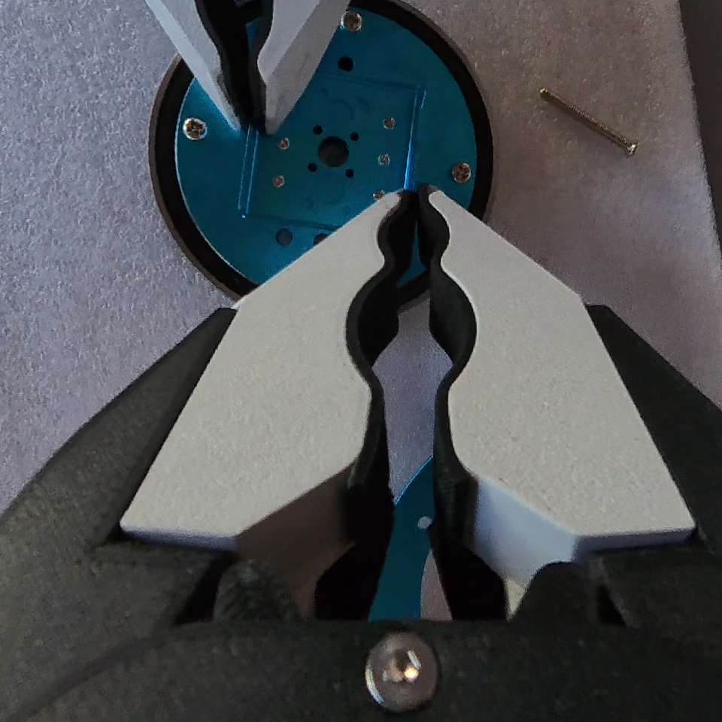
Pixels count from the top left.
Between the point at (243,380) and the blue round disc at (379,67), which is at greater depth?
blue round disc at (379,67)
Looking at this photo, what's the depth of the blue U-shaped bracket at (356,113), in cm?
15.5
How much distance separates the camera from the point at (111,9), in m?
0.161
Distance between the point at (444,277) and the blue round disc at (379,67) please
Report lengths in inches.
3.3
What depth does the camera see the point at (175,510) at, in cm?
7.4
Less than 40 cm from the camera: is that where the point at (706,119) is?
Yes
